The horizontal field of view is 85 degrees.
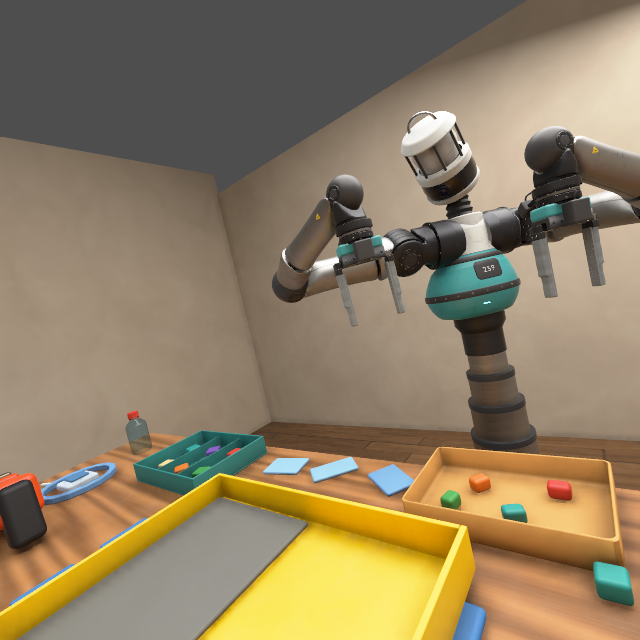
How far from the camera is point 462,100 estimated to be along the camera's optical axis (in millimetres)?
2073

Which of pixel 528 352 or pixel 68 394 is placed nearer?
pixel 528 352

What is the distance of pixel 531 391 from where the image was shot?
6.988 ft

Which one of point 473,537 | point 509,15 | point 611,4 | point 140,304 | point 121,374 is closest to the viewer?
point 473,537

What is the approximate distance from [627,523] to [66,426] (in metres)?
2.791

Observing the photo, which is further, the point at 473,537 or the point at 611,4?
the point at 611,4

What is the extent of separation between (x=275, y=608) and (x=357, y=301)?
2.413 meters

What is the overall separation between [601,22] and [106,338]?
3416 mm

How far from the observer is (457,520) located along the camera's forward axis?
0.483 metres

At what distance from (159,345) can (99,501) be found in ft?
6.914

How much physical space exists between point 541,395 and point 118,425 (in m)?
2.847

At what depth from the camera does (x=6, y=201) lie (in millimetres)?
2209

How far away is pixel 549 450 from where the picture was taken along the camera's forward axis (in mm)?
1967

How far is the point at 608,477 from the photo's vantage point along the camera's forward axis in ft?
1.691

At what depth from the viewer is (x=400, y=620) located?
1.207ft

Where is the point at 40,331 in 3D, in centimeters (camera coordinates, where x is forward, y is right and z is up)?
(224.7, -180.7, -7.4)

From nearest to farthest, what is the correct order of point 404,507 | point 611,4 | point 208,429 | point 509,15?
1. point 404,507
2. point 611,4
3. point 509,15
4. point 208,429

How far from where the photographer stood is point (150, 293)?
2842mm

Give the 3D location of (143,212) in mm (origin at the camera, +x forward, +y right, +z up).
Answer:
(2895, -1470, 895)

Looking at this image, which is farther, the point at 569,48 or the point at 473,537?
the point at 569,48

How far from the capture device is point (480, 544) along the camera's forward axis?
0.472 meters

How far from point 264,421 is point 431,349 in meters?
1.939

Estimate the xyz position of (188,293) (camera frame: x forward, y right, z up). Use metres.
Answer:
(3.108, -1.176, 0.237)
